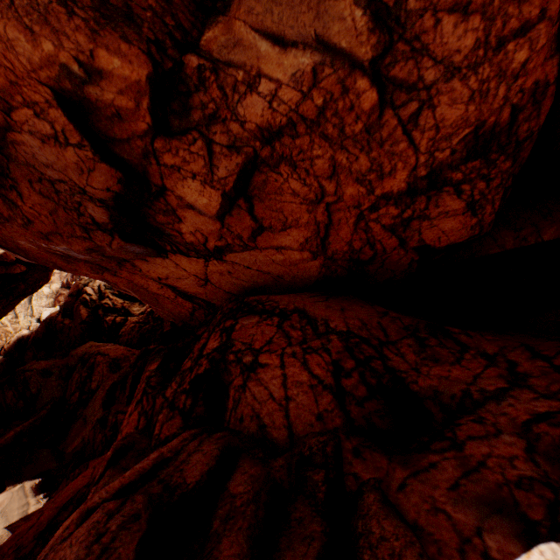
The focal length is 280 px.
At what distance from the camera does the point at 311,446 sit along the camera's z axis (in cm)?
454

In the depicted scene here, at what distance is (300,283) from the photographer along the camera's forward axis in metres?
8.59

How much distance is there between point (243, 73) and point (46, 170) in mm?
5866

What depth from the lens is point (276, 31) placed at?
4914mm

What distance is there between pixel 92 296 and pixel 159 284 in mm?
33014

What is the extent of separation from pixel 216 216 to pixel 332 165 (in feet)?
10.5

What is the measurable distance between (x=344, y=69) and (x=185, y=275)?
7.77 meters

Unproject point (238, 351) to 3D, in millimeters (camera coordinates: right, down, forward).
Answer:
(-938, 1609, 6316)

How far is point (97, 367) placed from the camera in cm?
2625

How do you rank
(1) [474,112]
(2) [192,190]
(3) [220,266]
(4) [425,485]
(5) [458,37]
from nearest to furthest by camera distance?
(4) [425,485] → (5) [458,37] → (1) [474,112] → (2) [192,190] → (3) [220,266]

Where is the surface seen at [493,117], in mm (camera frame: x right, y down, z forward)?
(3650, -2769, 4777)

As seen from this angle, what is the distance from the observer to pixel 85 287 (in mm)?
37969

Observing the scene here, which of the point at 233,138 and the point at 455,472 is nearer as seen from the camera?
the point at 455,472

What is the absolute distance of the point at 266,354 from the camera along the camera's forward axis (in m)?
5.95

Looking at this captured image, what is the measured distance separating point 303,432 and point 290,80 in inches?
248

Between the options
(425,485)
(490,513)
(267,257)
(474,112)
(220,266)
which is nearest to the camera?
(490,513)

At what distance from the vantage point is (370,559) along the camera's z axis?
3115 mm

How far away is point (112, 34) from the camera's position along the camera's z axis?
4.89 m

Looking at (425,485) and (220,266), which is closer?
(425,485)

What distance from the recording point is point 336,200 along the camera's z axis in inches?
251

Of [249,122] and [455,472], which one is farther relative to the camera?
[249,122]

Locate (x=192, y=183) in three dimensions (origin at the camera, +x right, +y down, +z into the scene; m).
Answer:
(-2.10, -2.31, 6.68)

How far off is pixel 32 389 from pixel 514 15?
43.0 metres
